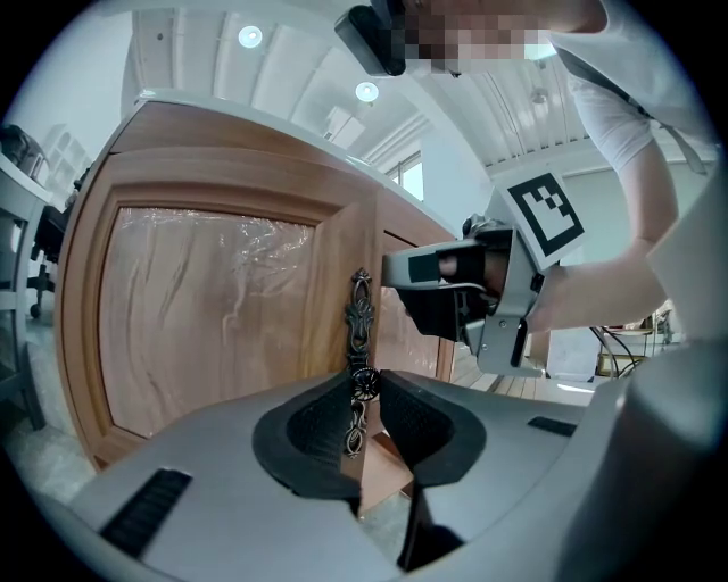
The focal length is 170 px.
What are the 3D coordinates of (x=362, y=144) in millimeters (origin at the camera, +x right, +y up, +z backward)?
(-5, 5016, -4971)

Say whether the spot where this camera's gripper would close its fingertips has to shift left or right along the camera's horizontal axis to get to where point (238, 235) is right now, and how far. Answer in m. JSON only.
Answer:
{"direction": "left", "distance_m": 0.105}

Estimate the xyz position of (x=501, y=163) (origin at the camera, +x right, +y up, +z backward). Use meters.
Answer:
(2.277, 2.063, -1.980)

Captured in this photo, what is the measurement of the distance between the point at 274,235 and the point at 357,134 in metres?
6.218

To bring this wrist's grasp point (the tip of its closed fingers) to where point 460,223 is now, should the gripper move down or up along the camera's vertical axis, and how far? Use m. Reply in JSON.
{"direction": "up", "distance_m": 1.225}

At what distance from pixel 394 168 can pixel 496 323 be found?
6.192m

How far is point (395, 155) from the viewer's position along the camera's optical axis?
434.4 centimetres

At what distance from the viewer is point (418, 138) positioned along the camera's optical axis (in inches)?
145.46

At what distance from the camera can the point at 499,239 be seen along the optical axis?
0.106 metres

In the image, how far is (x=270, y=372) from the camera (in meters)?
0.117

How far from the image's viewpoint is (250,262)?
0.387ft

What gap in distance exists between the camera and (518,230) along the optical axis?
9.3cm

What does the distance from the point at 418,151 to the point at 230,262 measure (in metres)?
5.928

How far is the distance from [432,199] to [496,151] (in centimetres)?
154.3

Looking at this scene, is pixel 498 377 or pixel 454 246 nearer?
pixel 454 246

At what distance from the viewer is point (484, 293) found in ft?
0.415

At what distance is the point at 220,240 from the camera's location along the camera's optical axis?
0.109 meters

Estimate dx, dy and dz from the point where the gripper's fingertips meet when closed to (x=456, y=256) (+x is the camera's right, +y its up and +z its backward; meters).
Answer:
(0.068, 0.079, -0.017)

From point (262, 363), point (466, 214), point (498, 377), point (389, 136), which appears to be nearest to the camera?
point (262, 363)

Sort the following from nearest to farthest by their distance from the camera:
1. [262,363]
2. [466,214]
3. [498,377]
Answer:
1. [262,363]
2. [498,377]
3. [466,214]

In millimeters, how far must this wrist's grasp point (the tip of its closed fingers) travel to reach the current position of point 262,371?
87

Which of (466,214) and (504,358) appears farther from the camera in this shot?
(466,214)

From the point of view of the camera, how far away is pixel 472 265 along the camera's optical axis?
12.4 cm

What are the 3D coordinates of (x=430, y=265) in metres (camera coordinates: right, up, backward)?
(0.055, 0.018, -0.132)

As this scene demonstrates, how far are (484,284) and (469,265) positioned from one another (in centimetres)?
2.0

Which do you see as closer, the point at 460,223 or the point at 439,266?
the point at 439,266

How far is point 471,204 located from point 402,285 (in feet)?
11.258
